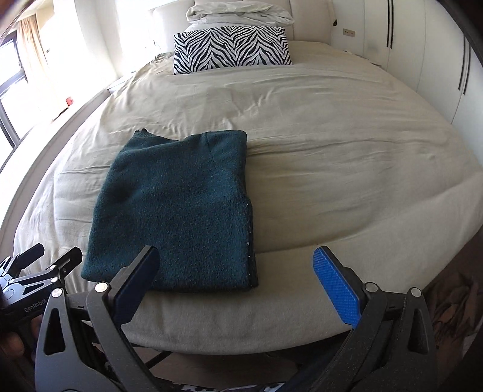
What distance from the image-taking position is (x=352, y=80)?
1.868 ft

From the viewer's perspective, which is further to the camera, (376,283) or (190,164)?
(190,164)

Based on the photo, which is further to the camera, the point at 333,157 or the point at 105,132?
the point at 105,132

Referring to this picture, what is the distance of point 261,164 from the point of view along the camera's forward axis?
32.7cm

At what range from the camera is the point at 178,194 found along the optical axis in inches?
10.00

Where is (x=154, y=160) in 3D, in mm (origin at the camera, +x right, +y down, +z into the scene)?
(-143, -61, 293)

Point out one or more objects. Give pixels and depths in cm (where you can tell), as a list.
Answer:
- dark teal knitted garment (178, 205): 24.3 cm
- bundled pale duvet (238, 12)
- zebra-print pillow (230, 49): 72.9 cm

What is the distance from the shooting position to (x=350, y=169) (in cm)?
30.2

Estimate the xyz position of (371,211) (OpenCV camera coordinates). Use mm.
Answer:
(220, 24, 247)

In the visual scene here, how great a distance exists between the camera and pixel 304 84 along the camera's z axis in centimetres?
54.1

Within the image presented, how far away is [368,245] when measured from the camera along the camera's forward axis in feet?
0.715

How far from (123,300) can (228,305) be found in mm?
166

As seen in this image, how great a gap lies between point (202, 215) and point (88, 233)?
0.836 ft

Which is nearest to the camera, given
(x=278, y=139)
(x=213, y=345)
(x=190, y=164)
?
(x=213, y=345)

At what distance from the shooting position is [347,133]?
0.363 m

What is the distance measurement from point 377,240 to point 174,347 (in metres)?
0.322

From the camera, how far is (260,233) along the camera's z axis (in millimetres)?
251

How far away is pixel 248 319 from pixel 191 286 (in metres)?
0.079
